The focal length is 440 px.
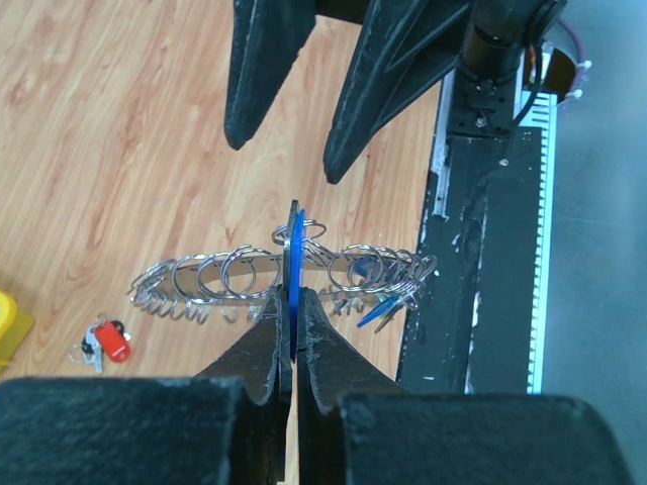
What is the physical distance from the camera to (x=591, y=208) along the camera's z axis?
1.557 ft

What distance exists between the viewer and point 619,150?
19.52 inches

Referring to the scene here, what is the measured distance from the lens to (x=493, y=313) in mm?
441

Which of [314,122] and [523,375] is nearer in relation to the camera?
[523,375]

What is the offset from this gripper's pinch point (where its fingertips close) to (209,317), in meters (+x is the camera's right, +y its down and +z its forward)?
(-0.111, 0.061, 0.307)

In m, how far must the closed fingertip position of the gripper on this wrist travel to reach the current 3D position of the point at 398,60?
0.088

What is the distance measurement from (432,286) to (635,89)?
338mm

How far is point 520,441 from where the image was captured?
0.105 feet

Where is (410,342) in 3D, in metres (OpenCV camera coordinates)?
(0.086, 0.099, 0.439)

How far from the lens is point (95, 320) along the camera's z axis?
1.507 feet

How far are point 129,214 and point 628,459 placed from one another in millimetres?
554

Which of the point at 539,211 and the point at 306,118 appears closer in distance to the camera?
the point at 539,211

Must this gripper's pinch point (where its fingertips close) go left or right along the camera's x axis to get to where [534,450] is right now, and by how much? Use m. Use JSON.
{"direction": "right", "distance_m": 0.025}

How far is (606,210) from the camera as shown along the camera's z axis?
0.473m

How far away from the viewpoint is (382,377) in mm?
81

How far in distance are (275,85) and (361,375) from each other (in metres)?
0.124

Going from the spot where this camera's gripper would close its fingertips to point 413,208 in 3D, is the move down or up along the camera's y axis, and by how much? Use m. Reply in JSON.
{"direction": "up", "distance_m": 0.056}

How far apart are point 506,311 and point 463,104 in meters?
0.242

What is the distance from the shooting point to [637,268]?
0.452m

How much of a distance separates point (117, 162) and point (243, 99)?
0.441 metres

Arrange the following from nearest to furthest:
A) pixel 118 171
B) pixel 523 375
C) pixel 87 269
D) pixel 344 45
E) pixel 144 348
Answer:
pixel 523 375
pixel 144 348
pixel 87 269
pixel 118 171
pixel 344 45

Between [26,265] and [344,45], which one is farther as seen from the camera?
[344,45]

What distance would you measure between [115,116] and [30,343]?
293mm

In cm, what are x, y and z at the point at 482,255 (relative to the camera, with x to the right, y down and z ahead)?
(16.4, 1.3, 46.1)

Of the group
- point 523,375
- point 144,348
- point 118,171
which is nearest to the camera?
point 523,375

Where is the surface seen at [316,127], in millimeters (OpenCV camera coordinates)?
(-9, -138, 529)

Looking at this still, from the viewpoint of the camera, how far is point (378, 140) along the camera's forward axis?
51.9 cm
